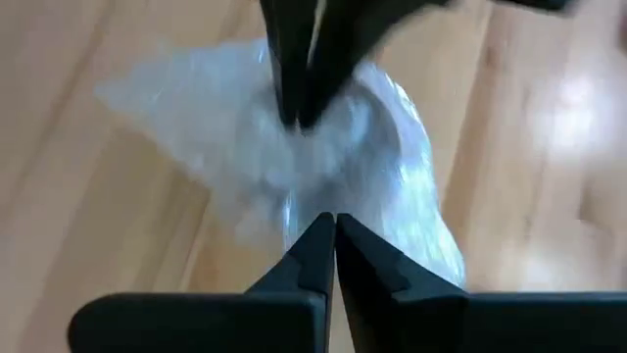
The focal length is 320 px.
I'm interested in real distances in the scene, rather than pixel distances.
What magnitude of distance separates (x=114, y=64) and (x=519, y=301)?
0.267 m

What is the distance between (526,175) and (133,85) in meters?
0.319

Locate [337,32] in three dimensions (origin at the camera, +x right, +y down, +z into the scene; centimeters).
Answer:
(0.8, -5.0, 10.8)

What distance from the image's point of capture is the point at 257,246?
234mm

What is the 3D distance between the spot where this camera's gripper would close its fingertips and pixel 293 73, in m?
0.063

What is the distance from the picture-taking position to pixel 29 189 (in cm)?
21.3

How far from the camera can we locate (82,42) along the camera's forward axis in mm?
220

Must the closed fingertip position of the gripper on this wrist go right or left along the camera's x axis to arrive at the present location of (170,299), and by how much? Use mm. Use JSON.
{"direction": "left", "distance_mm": 26}

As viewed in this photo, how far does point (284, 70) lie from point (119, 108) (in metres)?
0.163

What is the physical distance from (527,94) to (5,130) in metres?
0.398

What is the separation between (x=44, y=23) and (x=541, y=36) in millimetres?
389

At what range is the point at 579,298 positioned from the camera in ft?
0.116

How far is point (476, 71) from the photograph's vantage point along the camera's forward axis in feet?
0.861

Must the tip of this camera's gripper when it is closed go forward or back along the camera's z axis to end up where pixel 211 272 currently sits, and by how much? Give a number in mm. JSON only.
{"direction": "forward", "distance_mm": 120}

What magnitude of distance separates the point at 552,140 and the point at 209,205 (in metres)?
0.290

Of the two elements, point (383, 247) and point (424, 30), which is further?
point (424, 30)

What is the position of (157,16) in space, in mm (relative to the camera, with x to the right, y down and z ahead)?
(-114, -117, 228)

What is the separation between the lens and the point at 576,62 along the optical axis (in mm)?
277

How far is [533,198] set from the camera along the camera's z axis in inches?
10.51

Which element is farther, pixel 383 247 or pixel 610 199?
pixel 610 199

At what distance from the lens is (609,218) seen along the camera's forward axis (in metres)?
0.278

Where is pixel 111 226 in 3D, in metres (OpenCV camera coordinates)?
(-0.142, 0.035, 0.220)

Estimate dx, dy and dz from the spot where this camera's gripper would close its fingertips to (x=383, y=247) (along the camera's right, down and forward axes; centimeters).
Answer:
(0.7, -0.1, -3.2)

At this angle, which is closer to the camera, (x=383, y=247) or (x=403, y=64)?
(x=383, y=247)

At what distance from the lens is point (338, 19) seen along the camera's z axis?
0.345 feet
